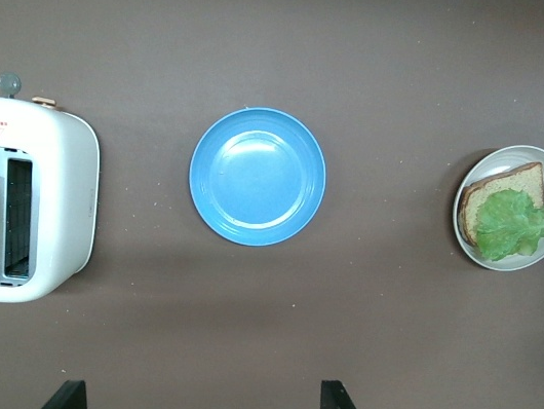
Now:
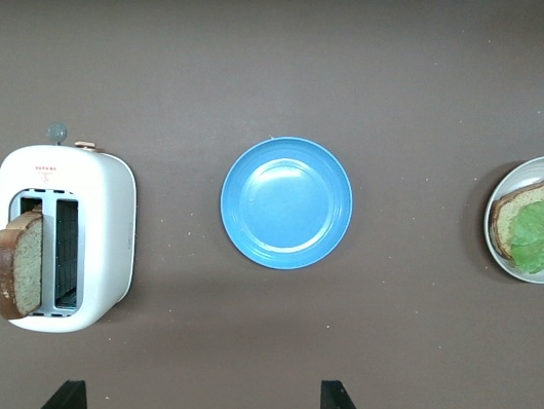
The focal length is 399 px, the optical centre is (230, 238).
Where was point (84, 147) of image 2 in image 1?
[43, 104]
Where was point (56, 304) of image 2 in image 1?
[6, 272]
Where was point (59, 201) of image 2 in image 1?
[10, 161]
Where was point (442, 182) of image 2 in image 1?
[416, 165]
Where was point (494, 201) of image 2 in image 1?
[464, 188]
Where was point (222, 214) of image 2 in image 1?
[190, 185]
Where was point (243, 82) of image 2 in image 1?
[220, 46]
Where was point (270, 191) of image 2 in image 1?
[242, 164]
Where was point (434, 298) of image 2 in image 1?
[399, 281]
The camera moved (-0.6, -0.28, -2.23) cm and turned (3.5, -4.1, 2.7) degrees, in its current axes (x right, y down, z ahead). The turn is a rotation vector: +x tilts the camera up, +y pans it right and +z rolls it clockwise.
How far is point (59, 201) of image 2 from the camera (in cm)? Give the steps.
Same point in image 1: (10, 161)
Lens distortion: small
Without the rotation = (10, 161) rotated by (-3.5, 4.1, -2.7) degrees = (45, 198)
Shift in x = 45 - 59 = -14 px
Pixels from centre = 45 - 230 = -185 px
Depth = (focal length * move right - pixels from centre * move ahead) / shift = (399 * (-0.6) - (-185) * (-2.23)) / (-14) = (-239.4 - 412.55) / (-14) = -651.95 / (-14) = 46.6 cm
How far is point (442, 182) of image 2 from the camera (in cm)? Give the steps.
Same point in image 1: (416, 165)
Lens distortion: small
Without the rotation = (416, 165) rotated by (-3.5, 4.1, -2.7) degrees = (447, 178)
Shift in x = 447 - 442 = 5 px, too small to triangulate
Estimated depth ≈ 62.3 cm
